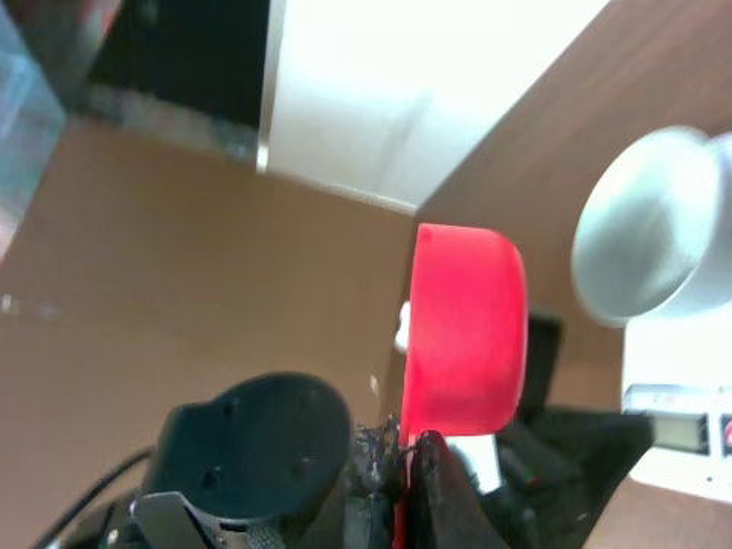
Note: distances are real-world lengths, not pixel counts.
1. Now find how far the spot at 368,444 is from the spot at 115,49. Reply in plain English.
Just about 123.0cm.
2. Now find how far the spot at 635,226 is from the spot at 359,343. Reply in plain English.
Just about 77.8cm.
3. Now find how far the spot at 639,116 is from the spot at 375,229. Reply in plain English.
Just about 74.3cm.
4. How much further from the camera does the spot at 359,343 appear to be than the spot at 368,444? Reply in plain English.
It's 98.2cm deeper.
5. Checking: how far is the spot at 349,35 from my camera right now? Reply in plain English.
71.4cm or so.
